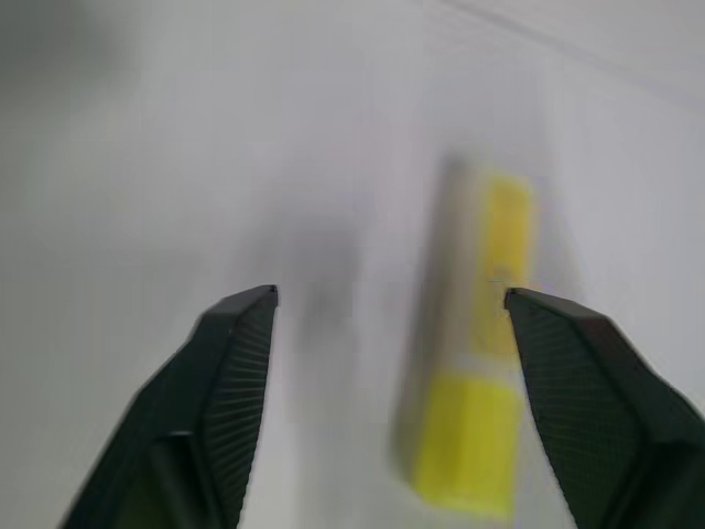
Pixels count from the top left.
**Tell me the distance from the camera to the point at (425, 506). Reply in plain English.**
The depth at the point at (425, 506) is 13.0cm.

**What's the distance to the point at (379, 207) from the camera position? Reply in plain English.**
The distance between the lens and the point at (379, 207) is 16.3cm.

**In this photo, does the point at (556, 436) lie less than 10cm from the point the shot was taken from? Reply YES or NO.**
YES.

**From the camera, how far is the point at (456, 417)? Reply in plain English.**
In this image, the depth of the point at (456, 417) is roughly 14.1cm.

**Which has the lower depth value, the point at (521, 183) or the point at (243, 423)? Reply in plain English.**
Of the point at (521, 183) and the point at (243, 423), the lower depth value goes to the point at (243, 423).

